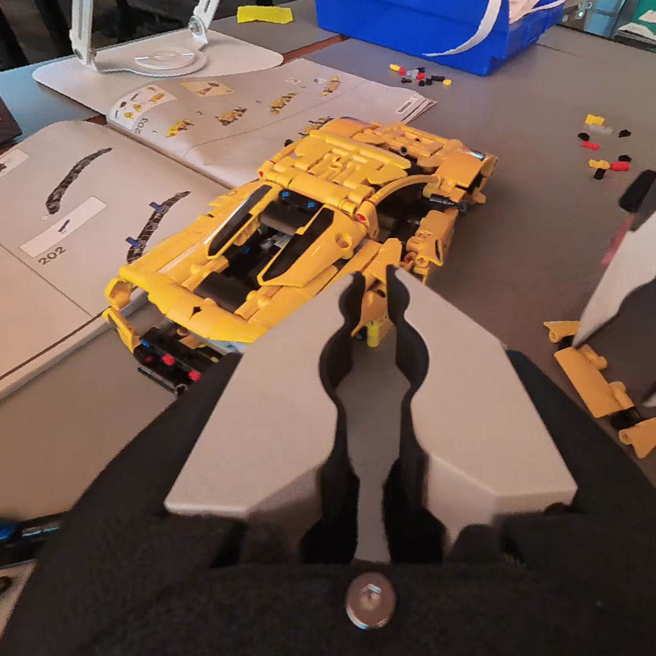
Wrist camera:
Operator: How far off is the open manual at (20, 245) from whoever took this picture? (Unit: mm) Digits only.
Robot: 286
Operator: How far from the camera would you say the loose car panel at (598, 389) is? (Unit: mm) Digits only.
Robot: 199
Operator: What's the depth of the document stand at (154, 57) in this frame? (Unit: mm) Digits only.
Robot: 474
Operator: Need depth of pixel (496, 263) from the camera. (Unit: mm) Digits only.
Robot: 271
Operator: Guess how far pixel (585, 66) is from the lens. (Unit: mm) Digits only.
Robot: 500
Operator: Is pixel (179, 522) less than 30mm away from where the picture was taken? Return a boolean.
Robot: False
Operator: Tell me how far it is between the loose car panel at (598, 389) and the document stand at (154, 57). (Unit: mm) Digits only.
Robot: 540
